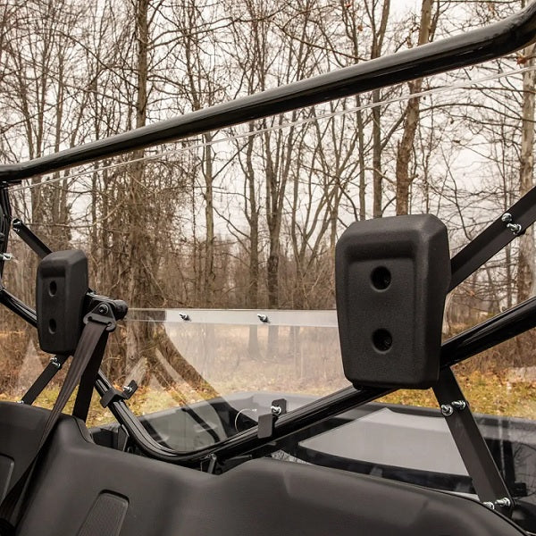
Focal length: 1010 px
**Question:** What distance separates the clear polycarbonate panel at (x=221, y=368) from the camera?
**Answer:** Looks like 2.12 m.

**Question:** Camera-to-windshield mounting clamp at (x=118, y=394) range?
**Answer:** Maybe 2.08 m.

